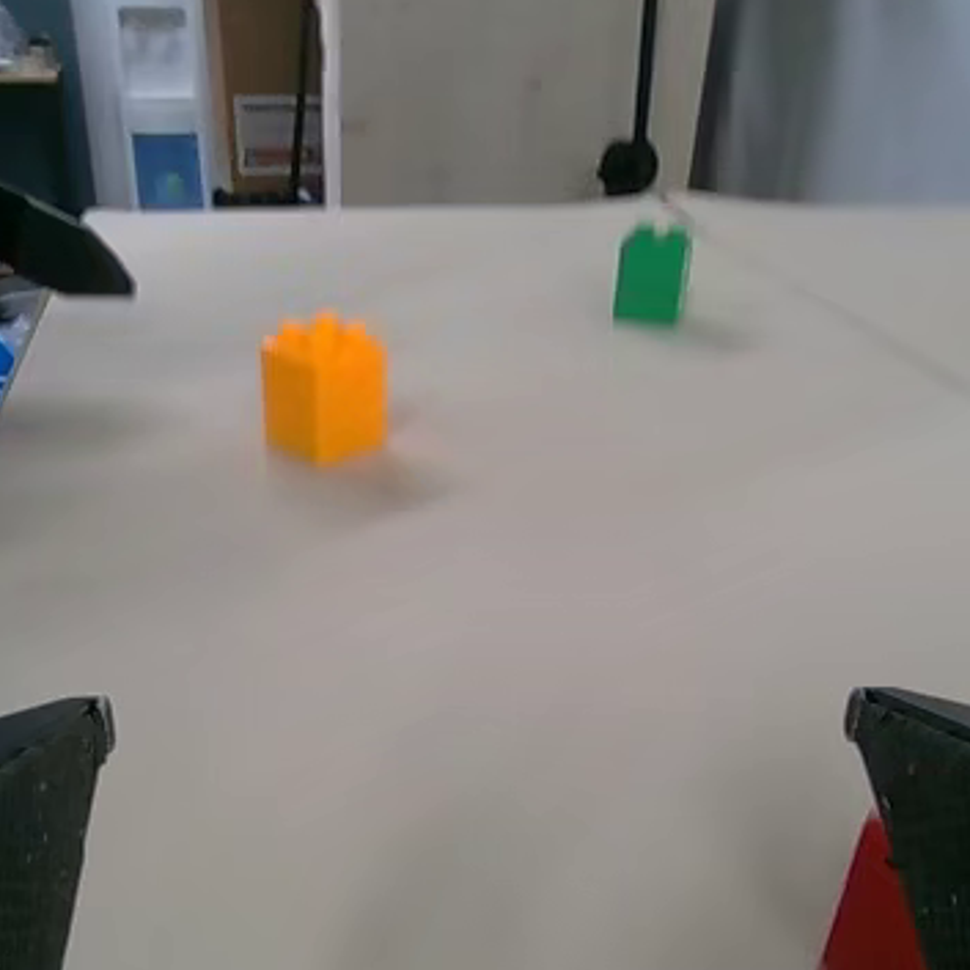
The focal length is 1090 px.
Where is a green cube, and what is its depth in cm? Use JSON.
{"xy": [658, 251], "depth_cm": 51.5}
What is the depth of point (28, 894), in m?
0.08
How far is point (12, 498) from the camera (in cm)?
35.4
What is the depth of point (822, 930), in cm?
20.5
